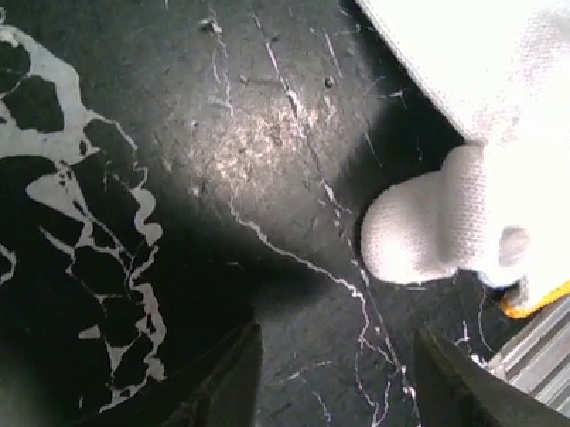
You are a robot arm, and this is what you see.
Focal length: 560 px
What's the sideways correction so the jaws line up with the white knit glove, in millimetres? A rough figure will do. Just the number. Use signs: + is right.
49

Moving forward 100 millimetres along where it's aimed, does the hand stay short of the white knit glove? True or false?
false

